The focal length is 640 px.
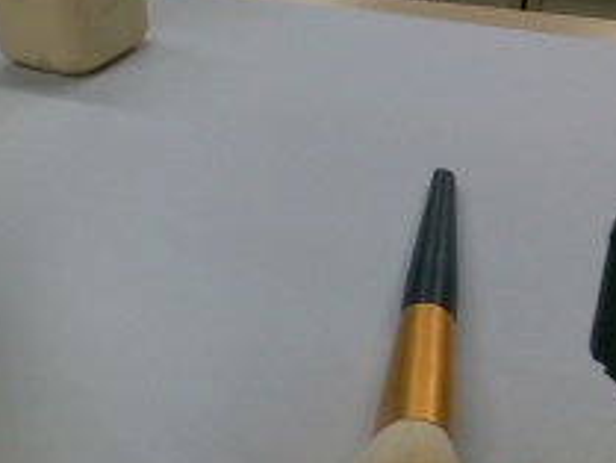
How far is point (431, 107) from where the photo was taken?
1.108 ft

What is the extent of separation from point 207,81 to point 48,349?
8.24 inches

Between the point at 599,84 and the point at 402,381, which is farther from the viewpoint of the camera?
the point at 599,84

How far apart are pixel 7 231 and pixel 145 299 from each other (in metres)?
0.08

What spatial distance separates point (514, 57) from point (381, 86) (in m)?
0.09

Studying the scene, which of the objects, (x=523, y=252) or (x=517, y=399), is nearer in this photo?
(x=517, y=399)

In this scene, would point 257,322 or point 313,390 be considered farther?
point 257,322

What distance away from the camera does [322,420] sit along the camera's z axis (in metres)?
0.19

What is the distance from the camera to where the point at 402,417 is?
0.17 m

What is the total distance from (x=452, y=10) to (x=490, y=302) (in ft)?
1.13

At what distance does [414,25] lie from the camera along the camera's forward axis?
435mm

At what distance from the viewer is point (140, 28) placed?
39.8 centimetres

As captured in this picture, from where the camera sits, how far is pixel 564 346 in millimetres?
211

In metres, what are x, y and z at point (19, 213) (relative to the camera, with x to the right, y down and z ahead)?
(-0.125, -0.007, 0.264)

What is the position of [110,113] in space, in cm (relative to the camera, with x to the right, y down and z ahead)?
(-10.8, -6.5, 33.8)

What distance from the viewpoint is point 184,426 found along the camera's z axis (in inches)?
7.23

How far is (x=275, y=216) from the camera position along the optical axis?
0.864 ft
